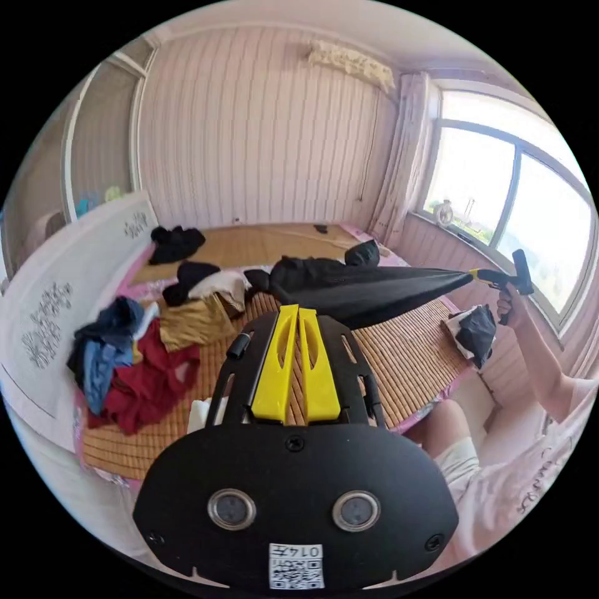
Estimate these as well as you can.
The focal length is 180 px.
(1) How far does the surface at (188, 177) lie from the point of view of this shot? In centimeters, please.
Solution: The surface at (188, 177) sits about 95.6 cm away.
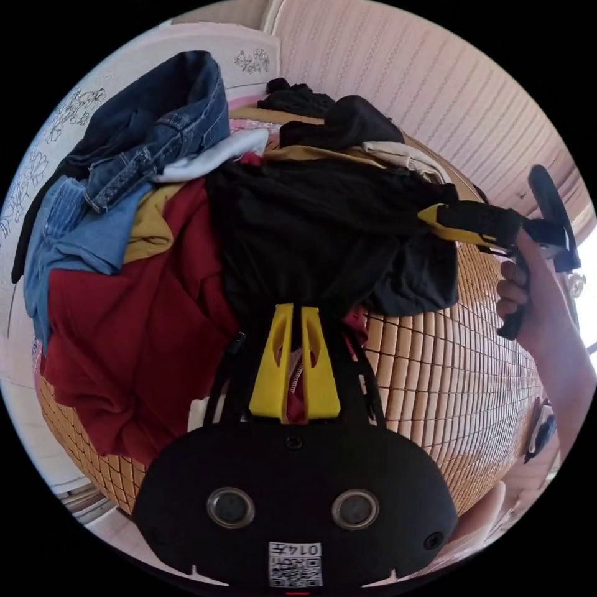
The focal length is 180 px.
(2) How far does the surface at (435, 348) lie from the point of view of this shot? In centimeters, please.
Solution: The surface at (435, 348) sits about 13.4 cm away.
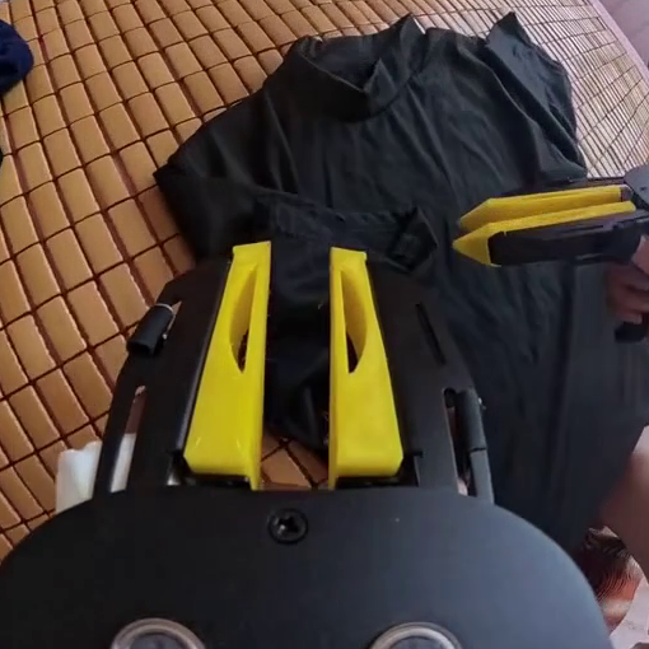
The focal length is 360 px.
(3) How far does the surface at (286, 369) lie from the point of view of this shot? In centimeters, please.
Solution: The surface at (286, 369) sits about 23.5 cm away.
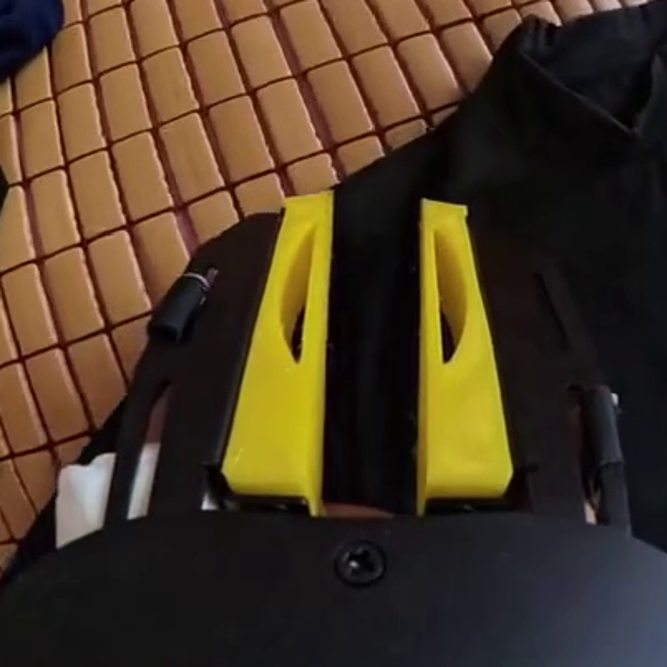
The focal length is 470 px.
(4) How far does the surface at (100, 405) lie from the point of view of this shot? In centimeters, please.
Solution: The surface at (100, 405) sits about 19.7 cm away.
